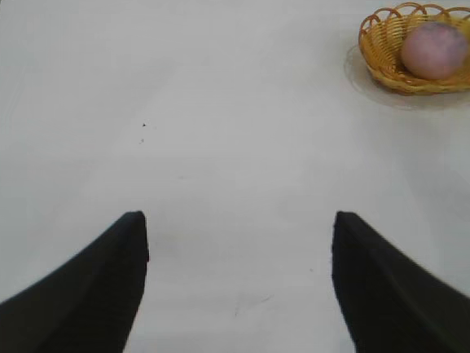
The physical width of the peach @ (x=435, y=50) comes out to 5.5 cm.
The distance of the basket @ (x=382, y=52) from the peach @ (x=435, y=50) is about 5.5 cm.
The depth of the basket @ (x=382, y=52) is 42.6 cm.
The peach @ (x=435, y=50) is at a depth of 38.4 cm.
